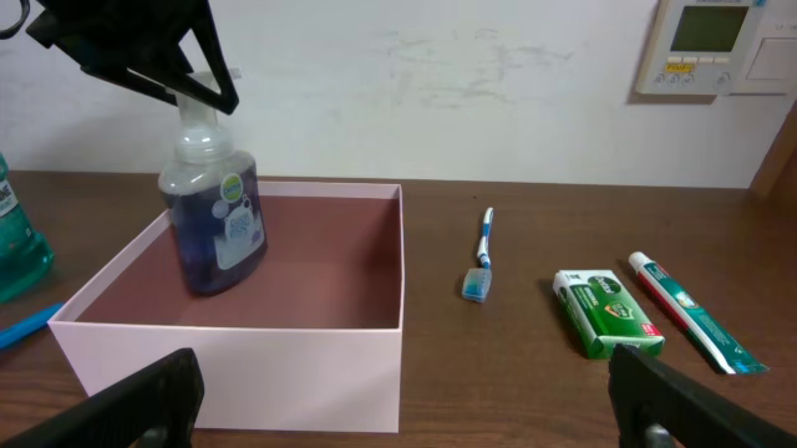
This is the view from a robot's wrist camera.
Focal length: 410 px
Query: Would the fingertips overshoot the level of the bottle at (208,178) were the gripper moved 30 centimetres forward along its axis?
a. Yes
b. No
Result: a
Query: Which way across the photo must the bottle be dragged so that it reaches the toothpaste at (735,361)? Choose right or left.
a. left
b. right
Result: b
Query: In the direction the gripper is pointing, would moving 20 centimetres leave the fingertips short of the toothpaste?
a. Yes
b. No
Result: b
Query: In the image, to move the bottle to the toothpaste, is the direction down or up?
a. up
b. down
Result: b
